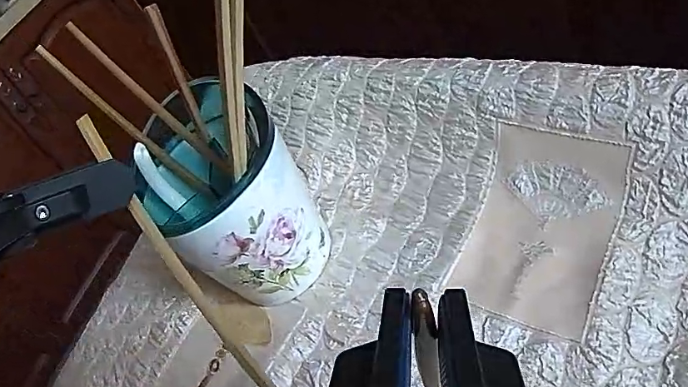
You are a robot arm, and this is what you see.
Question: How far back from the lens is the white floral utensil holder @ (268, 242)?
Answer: approximately 335 millimetres

